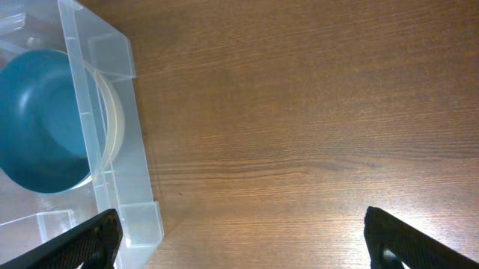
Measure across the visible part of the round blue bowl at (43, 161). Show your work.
Real size ≈ 20.3 cm
Edges: (23, 54), (49, 192)
Size in the image = √((49 − 23)² + (192 − 54)²) = 140 px
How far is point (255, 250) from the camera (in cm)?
37.5
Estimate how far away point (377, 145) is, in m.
0.332
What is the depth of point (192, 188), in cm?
38.6
